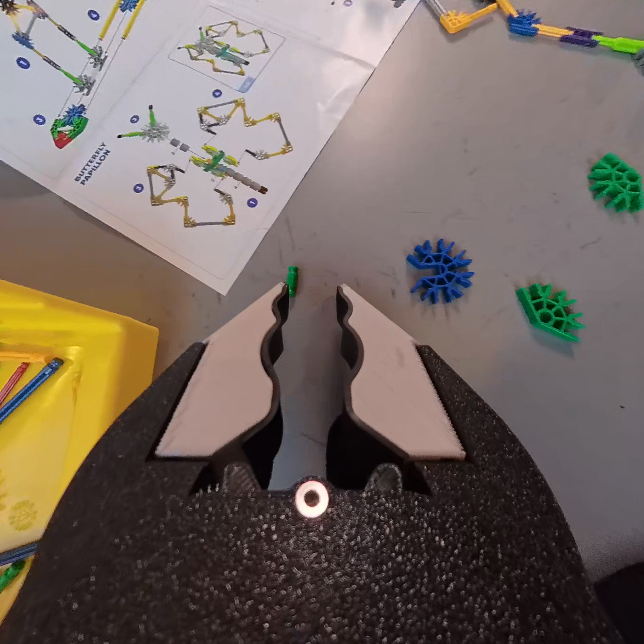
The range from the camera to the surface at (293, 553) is 5 centimeters.
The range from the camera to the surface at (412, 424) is 7 centimeters.
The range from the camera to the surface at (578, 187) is 17 centimeters.
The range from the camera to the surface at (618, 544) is 14 centimeters.
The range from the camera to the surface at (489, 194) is 17 centimeters.
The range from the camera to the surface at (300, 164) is 18 centimeters.
